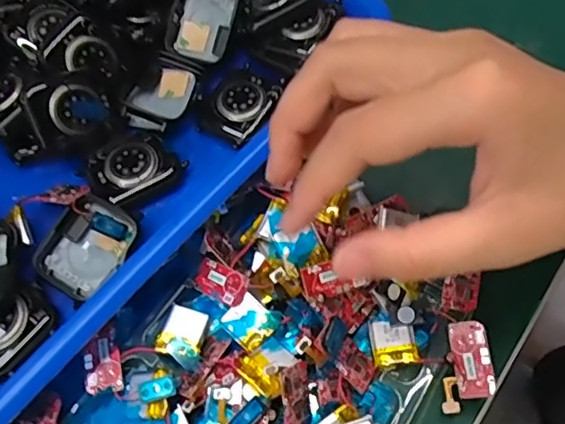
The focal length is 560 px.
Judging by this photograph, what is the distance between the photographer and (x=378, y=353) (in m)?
0.235

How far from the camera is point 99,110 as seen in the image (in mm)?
270

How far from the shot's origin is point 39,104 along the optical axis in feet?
0.843

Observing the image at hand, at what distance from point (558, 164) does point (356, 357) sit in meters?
0.109

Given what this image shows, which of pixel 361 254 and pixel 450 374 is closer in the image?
pixel 361 254

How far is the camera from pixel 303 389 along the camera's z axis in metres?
0.221

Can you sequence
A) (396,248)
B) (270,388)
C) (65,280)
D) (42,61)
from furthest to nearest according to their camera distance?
(42,61), (65,280), (270,388), (396,248)

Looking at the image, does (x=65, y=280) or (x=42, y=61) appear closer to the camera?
(x=65, y=280)

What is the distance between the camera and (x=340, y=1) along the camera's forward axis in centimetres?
30.2

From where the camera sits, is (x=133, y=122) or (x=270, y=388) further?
(x=133, y=122)

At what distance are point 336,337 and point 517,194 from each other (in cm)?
8.5

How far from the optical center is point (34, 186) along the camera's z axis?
267mm

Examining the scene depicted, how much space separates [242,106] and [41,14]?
11.1 centimetres

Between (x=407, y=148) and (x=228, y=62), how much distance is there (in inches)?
5.99

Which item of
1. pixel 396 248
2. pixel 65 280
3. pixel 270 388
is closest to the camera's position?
pixel 396 248

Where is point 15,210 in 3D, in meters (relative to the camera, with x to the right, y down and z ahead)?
(-0.118, -0.001, 0.248)

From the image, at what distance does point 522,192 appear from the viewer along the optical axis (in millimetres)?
176

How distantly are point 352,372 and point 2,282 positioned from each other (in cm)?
14.9

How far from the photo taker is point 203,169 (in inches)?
10.92

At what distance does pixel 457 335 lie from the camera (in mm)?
231

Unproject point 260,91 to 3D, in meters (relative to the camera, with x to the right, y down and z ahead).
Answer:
(-0.011, -0.060, 0.283)

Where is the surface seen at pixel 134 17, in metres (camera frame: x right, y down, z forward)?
(-0.079, -0.104, 0.302)

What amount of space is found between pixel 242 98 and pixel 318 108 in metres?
0.094
